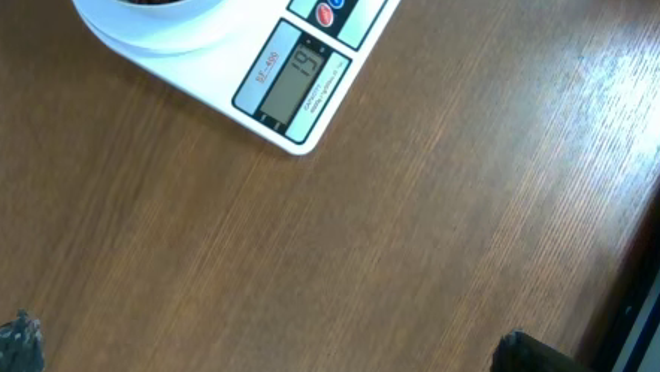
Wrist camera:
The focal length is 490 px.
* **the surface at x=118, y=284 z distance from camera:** 322 mm.
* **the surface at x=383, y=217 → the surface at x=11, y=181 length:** 265 mm.
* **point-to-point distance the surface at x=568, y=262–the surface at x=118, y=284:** 305 mm.
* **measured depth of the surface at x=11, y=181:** 323 mm.
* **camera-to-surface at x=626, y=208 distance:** 346 mm.
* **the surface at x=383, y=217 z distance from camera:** 336 mm.
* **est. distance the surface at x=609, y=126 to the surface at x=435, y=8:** 143 mm.
